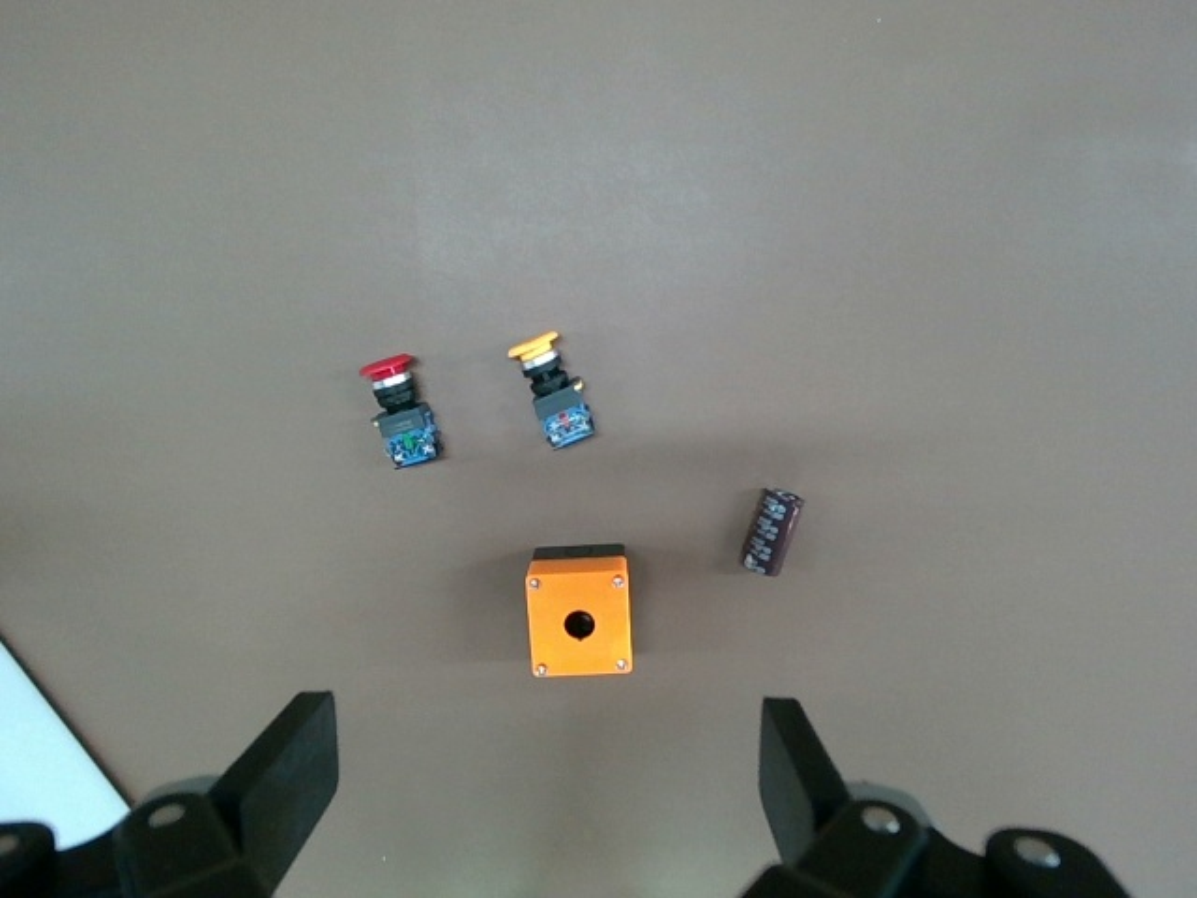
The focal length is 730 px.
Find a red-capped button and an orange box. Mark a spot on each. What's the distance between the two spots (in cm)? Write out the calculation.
Red-capped button: at (384, 369), depth ≈ 50.7 cm
Orange box: at (575, 584), depth ≈ 50.5 cm
Gap in the image plane ≈ 20.1 cm
Depth gap = 50.7 - 50.5 = 0.2 cm
Total distance = √(gap in the image plane² + depth gap²) = √(20.1² + 0.2²) = 20.1 cm
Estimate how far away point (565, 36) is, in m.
0.49
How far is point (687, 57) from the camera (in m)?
0.49
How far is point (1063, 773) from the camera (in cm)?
60.3
